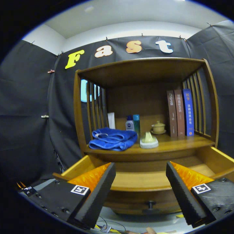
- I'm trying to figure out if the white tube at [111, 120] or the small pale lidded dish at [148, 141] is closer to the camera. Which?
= small pale lidded dish
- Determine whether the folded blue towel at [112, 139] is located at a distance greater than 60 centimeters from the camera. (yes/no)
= No
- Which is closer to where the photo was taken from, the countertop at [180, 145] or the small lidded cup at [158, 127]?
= countertop
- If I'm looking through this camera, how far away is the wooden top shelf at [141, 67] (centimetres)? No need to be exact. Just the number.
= 40
